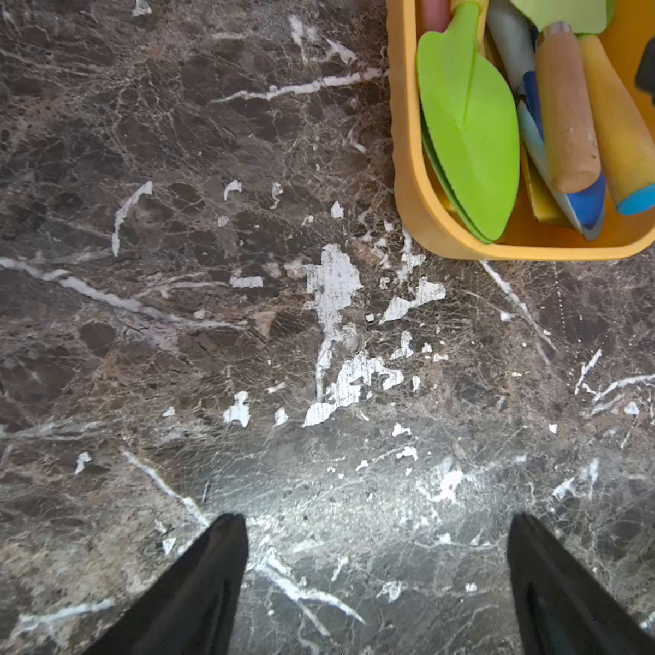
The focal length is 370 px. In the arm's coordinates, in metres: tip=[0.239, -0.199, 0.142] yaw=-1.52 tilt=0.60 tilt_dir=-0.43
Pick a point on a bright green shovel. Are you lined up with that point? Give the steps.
Bright green shovel: at (466, 94)
Going straight down, the gripper lands at: (312, 427)
Error right in the image ≈ 0.070 m
Error up in the image ≈ 0.168 m
Image right, in the arm's axes = (cos(yaw), sin(yaw)) = (cos(-1.52), sin(-1.52)) = (0.051, -0.999)
Image up, in the arm's axes = (-sin(yaw), cos(yaw)) = (0.999, 0.051)
Move = error right × image right + error up × image up = 0.070 × (0.051, -0.999) + 0.168 × (0.999, 0.051) = (0.171, -0.061) m
Goal = tip + move = (0.239, -0.199) + (0.171, -0.061) = (0.410, -0.260) m
Length of the move = √(0.171² + (-0.061)²) = 0.182 m
Lined up (within 0.02 m)? 0.182 ≥ 0.02, so no
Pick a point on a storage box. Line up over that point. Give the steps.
Storage box: at (615, 239)
Going straight down, the gripper lands at: (312, 427)
Error right in the image ≈ 0.165 m
Error up in the image ≈ 0.104 m
Image right, in the arm's axes = (cos(yaw), sin(yaw)) = (cos(-1.52), sin(-1.52)) = (0.051, -0.999)
Image up, in the arm's axes = (-sin(yaw), cos(yaw)) = (0.999, 0.051)
Move = error right × image right + error up × image up = 0.165 × (0.051, -0.999) + 0.104 × (0.999, 0.051) = (0.112, -0.160) m
Goal = tip + move = (0.239, -0.199) + (0.112, -0.160) = (0.351, -0.359) m
Length of the move = √(0.112² + (-0.160)²) = 0.195 m
Lined up already (within 0.02 m)? 0.195 ≥ 0.02, so no
